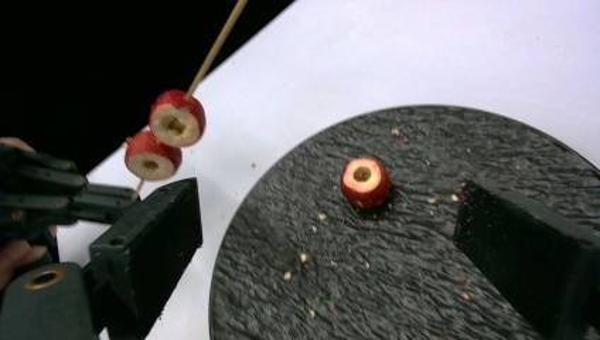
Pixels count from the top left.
will need to grip the red-skinned fruit slice at column 177, row 119, how wide is it
Answer: approximately 2.8 cm
